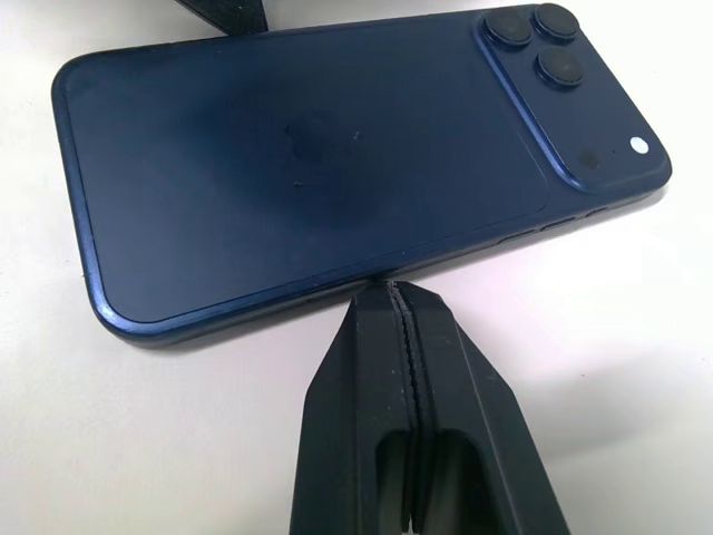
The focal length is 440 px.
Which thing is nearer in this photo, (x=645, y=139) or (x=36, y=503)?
(x=36, y=503)

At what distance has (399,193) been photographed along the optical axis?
0.334ft

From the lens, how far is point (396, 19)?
125 millimetres

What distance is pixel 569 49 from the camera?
13.8 cm

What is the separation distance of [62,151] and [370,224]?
6.8cm

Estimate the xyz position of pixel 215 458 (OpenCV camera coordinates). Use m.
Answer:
(-0.029, 0.040, 0.092)

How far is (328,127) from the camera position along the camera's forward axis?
106 mm

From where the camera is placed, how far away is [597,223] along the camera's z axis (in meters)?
0.12

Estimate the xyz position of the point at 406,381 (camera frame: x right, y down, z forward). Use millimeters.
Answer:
(8, 16, 63)

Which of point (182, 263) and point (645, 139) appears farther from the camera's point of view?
point (645, 139)

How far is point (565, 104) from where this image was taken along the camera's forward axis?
0.424 ft

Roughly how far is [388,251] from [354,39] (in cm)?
6.4

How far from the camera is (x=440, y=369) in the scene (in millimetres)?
65

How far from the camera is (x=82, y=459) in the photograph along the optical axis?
8.8 centimetres

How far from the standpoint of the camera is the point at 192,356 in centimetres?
9.1

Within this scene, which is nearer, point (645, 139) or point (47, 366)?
point (47, 366)

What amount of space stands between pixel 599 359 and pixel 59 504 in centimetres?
12.5

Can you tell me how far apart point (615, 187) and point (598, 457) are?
71 millimetres

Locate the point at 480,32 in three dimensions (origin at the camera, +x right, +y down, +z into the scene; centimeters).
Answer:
(3.9, -7.0, 12.9)

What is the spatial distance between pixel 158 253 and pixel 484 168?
0.08 metres
